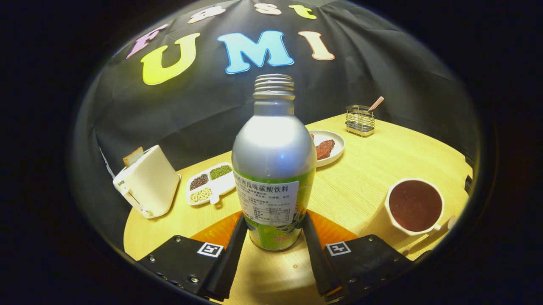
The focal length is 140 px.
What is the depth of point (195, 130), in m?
0.479
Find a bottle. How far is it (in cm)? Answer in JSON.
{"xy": [274, 153], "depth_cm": 7.6}
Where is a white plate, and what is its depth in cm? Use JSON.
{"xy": [323, 134], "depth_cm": 41.1}
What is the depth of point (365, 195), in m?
0.199
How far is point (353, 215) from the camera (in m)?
0.172
